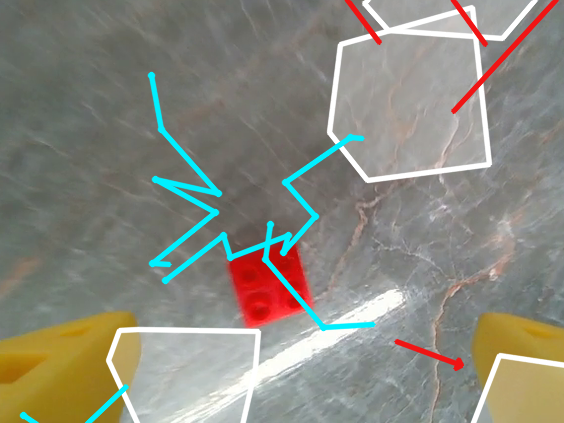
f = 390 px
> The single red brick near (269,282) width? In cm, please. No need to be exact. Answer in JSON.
{"answer_cm": 3}
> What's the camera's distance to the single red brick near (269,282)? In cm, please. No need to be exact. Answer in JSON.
{"answer_cm": 17}
